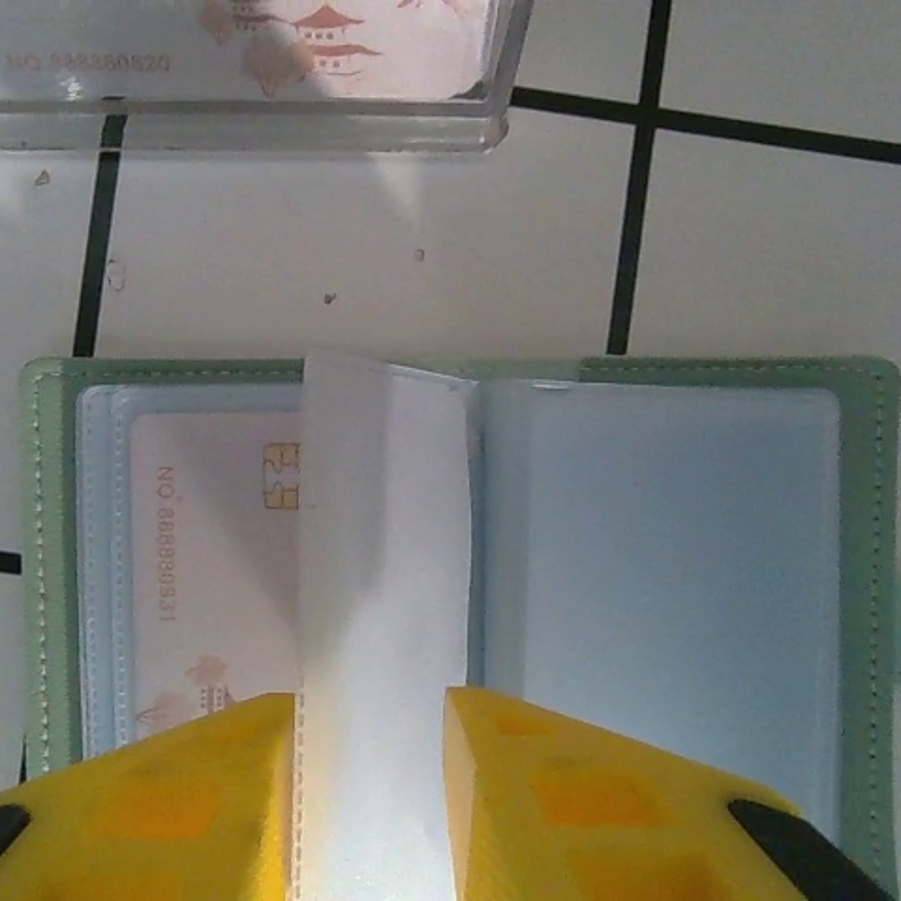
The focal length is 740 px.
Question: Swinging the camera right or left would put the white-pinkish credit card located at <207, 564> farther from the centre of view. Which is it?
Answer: right

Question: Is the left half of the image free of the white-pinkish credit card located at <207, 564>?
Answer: no

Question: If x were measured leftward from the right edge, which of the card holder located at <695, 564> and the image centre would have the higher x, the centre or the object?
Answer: the centre

